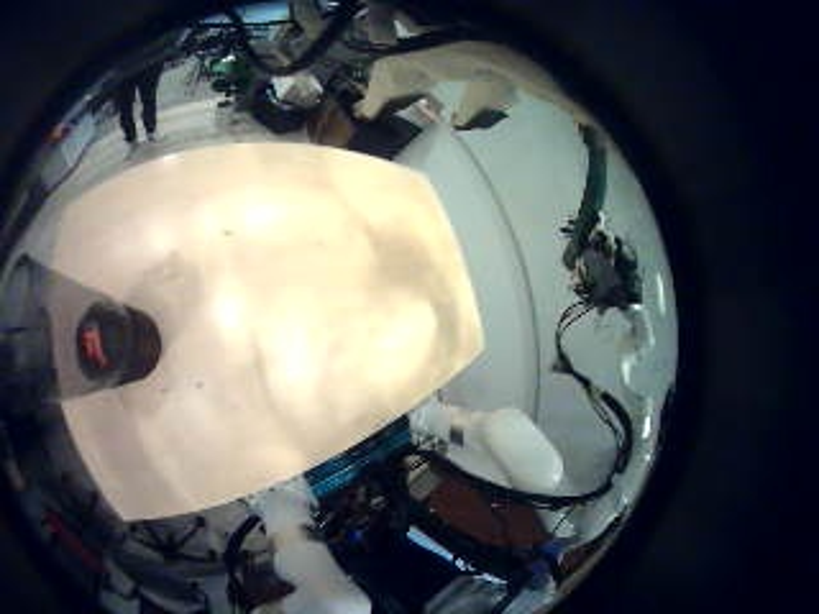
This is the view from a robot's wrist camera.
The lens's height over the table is 13 inches.
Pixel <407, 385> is 0 inches above the table.
